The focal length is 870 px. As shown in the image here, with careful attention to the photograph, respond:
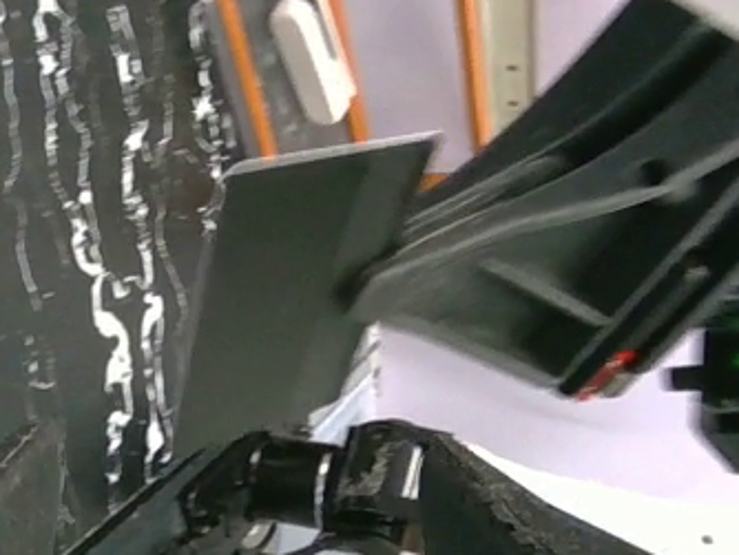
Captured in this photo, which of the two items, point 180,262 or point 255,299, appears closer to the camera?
point 255,299

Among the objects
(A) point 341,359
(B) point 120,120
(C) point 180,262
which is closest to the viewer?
(A) point 341,359

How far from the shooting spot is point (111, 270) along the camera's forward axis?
460mm

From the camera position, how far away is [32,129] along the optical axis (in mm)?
394

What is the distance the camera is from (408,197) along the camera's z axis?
19.3 centimetres

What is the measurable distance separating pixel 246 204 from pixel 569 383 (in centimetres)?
12.2

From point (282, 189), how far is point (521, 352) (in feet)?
0.342

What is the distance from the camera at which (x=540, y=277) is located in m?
0.233

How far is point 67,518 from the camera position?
0.427 m

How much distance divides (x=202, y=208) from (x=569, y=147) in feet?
1.180

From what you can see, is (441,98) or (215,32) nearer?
(215,32)

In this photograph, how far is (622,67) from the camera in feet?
0.790

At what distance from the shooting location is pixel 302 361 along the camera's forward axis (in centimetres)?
20.6

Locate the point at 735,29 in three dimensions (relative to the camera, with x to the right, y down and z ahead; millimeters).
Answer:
(94, -64, 244)

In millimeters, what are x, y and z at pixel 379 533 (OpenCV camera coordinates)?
(6, 167, 563)

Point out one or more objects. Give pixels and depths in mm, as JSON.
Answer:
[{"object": "held card", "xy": [295, 284], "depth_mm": 188}]

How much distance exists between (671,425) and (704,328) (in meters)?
0.534

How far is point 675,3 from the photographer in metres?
0.243
